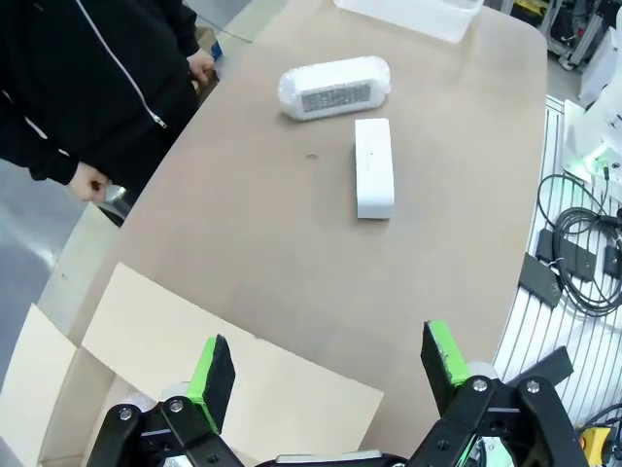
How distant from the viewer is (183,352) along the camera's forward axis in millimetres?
348

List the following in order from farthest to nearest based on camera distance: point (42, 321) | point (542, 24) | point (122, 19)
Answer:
point (542, 24)
point (122, 19)
point (42, 321)

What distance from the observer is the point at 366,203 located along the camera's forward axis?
0.441 m

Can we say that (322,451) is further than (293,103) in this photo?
No

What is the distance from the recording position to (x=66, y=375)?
0.348 meters

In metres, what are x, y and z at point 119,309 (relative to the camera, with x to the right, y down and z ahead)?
(-0.227, 0.086, 0.370)

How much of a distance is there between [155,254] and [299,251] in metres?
0.223

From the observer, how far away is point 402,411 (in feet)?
1.323

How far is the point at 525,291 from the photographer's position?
0.572 m

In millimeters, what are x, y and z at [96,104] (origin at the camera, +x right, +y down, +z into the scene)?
(-378, -234, 512)

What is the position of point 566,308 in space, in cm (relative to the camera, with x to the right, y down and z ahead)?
(50.0, 14.0, 54.9)

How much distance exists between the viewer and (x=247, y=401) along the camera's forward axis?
32.6 cm

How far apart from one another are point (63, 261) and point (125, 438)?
190.4cm

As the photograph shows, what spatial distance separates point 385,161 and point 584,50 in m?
2.075

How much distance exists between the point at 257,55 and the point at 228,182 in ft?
0.946

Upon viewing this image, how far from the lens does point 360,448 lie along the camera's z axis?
15.41 inches

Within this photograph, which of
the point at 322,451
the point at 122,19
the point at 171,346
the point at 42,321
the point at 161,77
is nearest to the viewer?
the point at 322,451

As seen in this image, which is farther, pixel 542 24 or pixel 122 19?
pixel 542 24

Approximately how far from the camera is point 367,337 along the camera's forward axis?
1.443 ft

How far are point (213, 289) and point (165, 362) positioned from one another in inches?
5.86

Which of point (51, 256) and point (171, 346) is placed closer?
point (171, 346)

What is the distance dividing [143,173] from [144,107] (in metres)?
0.171

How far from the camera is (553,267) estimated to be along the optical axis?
0.572 metres
